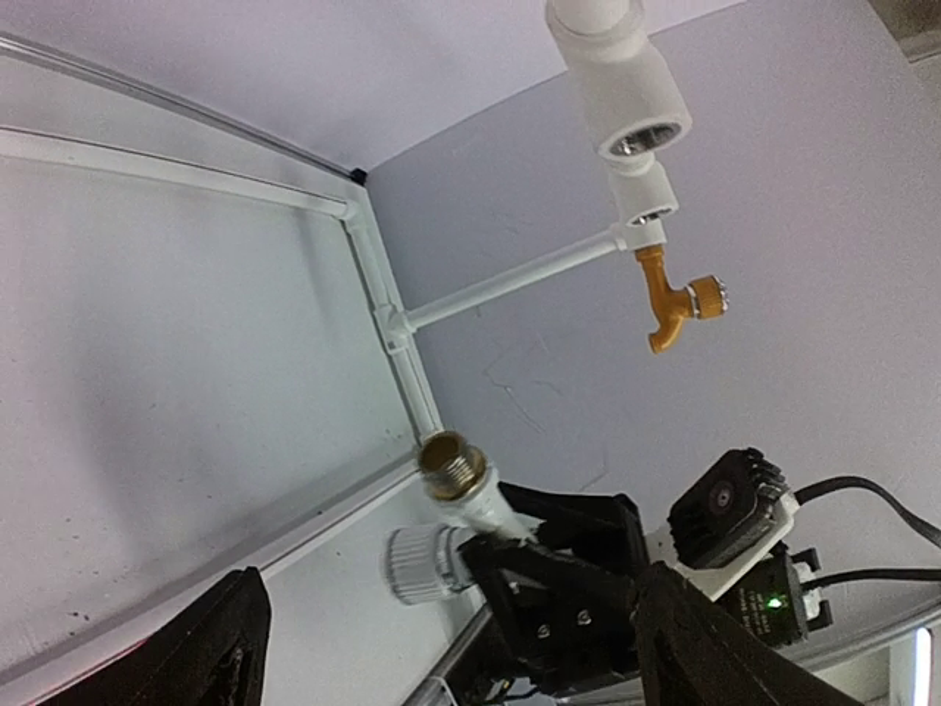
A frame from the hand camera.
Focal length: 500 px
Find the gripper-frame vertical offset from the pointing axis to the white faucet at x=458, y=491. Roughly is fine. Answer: Down: 4 cm
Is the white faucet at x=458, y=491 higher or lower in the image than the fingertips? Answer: Higher
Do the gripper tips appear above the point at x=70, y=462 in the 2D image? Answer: No
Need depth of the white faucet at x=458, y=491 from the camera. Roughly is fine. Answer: About 17 cm
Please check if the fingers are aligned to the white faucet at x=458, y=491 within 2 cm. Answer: No
